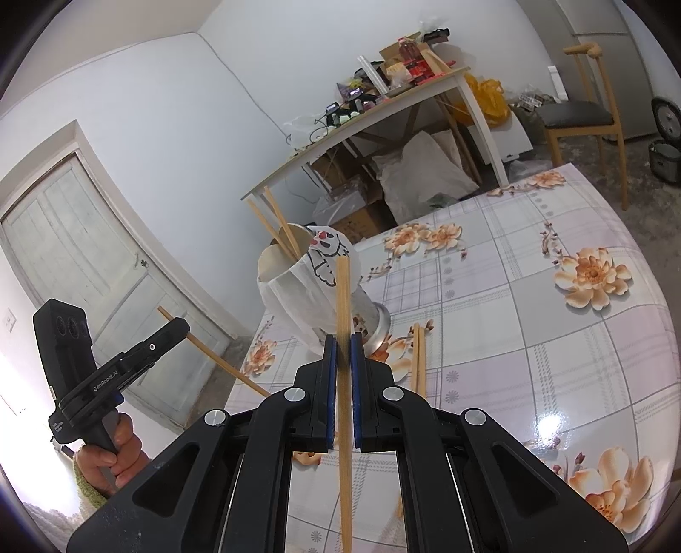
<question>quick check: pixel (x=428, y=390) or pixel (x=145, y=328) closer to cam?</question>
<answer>Pixel (x=428, y=390).</answer>
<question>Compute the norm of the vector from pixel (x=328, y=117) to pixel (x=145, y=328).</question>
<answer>5.7 feet.</answer>
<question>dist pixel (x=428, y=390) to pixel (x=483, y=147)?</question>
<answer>5.5 feet.</answer>
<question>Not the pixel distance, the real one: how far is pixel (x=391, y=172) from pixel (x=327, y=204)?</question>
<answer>1.3 feet.</answer>
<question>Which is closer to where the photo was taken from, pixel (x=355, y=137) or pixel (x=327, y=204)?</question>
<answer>Pixel (x=327, y=204).</answer>
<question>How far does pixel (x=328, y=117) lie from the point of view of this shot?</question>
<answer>4.3 feet.</answer>
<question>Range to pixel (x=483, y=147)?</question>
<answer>4.5 feet.</answer>
